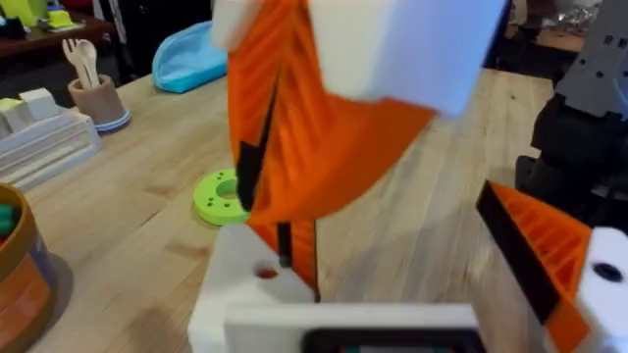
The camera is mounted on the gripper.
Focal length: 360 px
### Is the surface at 55,211 farther from the camera than the white holder at 245,288, or is it the other way around? Reply in plain English.
The surface at 55,211 is further away.

### Please estimate how far the surface at 546,238 lies from the surface at 357,179. Reply in plain English.
Around 0.060 meters, point to point.

### Tell me which of the surface at 375,199 and the surface at 50,66 sits nearer to the lens. Reply in plain English.
Closer: the surface at 375,199

### Work out whether the surface at 391,94 or the surface at 546,238 is the more distant one. Reply in plain English.
I think the surface at 546,238.

### Estimate how far from the lens the surface at 357,179 is. Reply in plain English.
It's roughly 0.103 meters from the lens.

### depth of the surface at 394,91
Reply in plain English.
It's 0.081 meters away.

### how far is the surface at 55,211 from the white holder at 245,288 in real life
Reply in plain English.
Roughly 0.395 meters in a straight line.

### What is the distance between the surface at 391,94 and the surface at 50,66, measured point to point? Reply in plain English.
Around 3.070 meters.

